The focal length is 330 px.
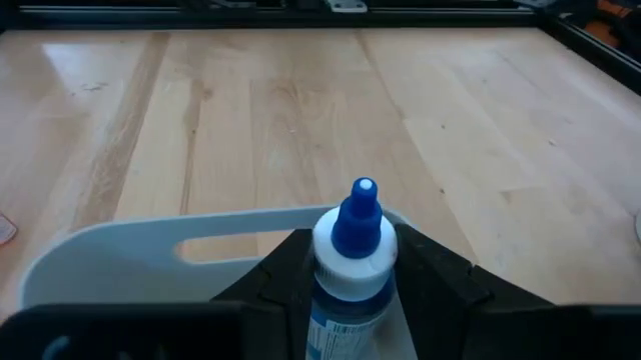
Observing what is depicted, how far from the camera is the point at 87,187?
0.231 m

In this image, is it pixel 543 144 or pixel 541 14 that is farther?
pixel 541 14

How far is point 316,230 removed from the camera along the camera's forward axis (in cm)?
9.9

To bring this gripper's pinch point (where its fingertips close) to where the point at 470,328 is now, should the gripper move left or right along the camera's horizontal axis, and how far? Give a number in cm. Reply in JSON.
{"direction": "right", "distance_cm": 1.7}

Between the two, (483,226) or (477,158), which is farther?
(477,158)

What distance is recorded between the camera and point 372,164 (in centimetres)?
26.8

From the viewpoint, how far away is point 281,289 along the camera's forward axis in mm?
64

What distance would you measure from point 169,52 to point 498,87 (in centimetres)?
37.3

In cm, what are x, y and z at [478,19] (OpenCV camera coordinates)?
(22.8, -24.0, 47.4)

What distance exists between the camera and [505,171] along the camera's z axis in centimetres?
27.3

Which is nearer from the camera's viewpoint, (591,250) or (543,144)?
(591,250)

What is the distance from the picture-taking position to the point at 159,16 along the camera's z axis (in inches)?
15.74

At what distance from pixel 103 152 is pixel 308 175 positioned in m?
0.163

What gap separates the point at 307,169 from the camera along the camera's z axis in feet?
0.848

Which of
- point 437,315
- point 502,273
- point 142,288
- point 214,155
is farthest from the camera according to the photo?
point 214,155

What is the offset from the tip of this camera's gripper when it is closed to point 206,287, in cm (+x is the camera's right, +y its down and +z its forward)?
(-6.3, 2.9, 3.9)

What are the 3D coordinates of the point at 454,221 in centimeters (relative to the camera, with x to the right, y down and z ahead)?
(9.4, 2.7, 23.3)

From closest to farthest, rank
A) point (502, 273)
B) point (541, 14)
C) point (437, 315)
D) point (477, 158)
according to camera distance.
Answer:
1. point (437, 315)
2. point (502, 273)
3. point (477, 158)
4. point (541, 14)

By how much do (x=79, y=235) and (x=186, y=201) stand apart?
11.5cm

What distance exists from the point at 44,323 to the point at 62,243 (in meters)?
0.094

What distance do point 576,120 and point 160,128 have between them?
0.402 meters

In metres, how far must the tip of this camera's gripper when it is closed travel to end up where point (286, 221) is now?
0.034

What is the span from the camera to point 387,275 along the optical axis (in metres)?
0.095

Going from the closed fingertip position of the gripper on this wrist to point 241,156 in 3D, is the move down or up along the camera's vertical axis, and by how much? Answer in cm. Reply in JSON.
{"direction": "up", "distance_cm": 4.0}

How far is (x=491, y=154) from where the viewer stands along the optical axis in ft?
0.938

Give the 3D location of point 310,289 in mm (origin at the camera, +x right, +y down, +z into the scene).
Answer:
(-3, 29, 89)

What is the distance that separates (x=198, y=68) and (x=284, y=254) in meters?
0.326
